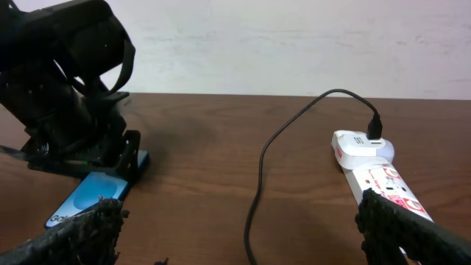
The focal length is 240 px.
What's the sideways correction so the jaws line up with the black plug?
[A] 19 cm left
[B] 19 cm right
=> [B]
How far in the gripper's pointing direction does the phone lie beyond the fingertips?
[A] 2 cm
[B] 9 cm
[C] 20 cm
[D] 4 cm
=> [C]
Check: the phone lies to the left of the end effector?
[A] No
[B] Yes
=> [B]
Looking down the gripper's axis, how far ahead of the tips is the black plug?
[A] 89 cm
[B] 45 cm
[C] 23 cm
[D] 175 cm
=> [C]
